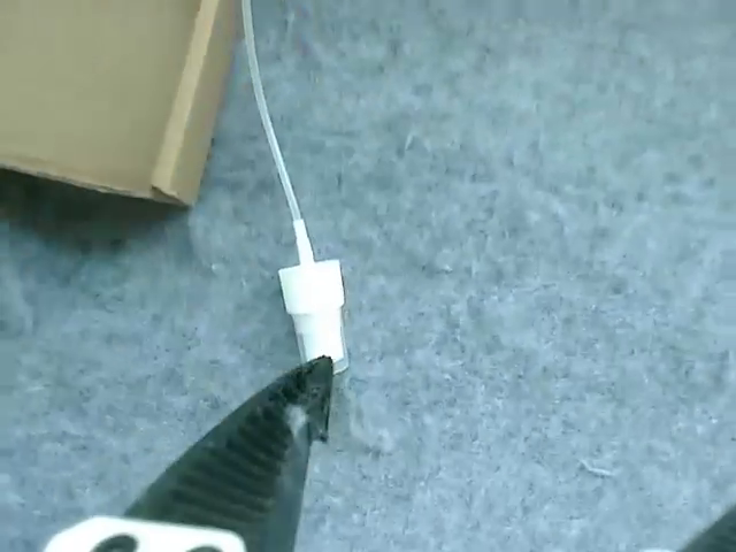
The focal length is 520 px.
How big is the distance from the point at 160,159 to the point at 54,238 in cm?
6.9

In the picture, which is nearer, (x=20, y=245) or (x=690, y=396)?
(x=20, y=245)

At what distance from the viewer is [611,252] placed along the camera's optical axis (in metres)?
0.215

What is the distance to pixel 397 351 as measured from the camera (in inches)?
8.14

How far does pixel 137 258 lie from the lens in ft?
0.645

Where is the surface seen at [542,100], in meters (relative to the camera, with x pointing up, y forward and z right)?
(0.072, 0.212, 0.066)

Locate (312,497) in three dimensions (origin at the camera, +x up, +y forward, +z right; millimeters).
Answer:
(-87, 204, -27)

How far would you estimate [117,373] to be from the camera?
0.644 ft

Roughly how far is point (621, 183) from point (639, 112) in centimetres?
3.1

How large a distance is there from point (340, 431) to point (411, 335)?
0.047 meters

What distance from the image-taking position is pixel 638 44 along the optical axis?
217mm

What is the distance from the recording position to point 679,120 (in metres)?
0.218

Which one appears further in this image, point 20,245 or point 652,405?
point 652,405

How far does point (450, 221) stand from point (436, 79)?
57 millimetres

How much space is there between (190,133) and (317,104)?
56 millimetres

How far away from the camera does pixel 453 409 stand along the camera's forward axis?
0.209 m

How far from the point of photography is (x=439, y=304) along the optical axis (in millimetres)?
208

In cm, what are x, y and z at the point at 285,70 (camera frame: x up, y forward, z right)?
(8.0, 20.2, -3.7)

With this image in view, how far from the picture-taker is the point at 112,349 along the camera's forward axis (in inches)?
7.72
